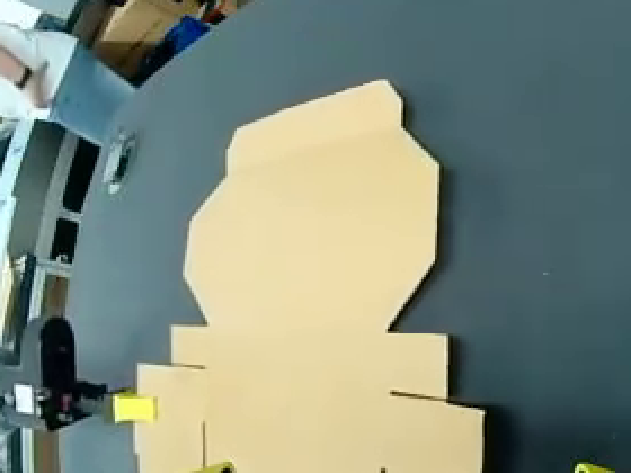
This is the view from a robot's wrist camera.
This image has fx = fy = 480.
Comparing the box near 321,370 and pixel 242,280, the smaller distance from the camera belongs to the box near 321,370.
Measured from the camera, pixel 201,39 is 66.4 cm away.
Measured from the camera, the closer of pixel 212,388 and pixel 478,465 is pixel 478,465.
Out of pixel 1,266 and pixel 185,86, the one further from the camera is pixel 1,266.
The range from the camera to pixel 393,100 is 34.5 cm.
